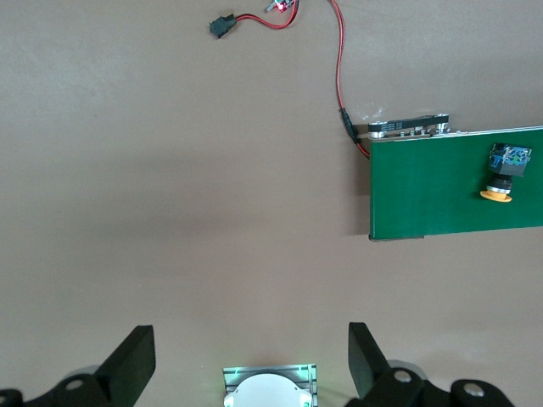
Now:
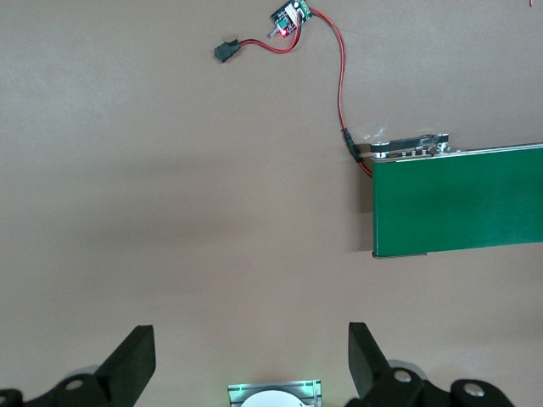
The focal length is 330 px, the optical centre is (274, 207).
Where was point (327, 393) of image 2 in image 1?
[322, 378]
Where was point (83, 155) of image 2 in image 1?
[77, 133]
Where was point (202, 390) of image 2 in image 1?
[197, 372]
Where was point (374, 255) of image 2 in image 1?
[371, 238]
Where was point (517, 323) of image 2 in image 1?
[515, 310]
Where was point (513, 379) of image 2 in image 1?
[508, 365]
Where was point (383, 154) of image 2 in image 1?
[381, 134]
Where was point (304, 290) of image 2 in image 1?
[300, 273]
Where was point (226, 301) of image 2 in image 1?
[222, 284]
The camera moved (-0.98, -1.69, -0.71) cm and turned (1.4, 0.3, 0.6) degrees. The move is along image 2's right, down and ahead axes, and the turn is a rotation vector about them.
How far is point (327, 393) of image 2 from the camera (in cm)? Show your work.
In image 1: (322, 378)
Lens distortion: small
With the camera's turn undone = (322, 378) rotated by (-1.4, -0.3, -0.6) degrees = (323, 388)
Shift in y = 388 - 393 = -5 px, too small to triangulate
Depth by eye ≈ 69.6 cm
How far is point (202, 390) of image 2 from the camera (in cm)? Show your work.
In image 1: (197, 372)
Lens distortion: small
With the camera's turn undone = (197, 372) rotated by (-1.4, -0.3, -0.6) degrees = (196, 383)
Shift in y = 383 - 390 = -7 px, too small to triangulate
Depth by eye ≈ 69.3 cm
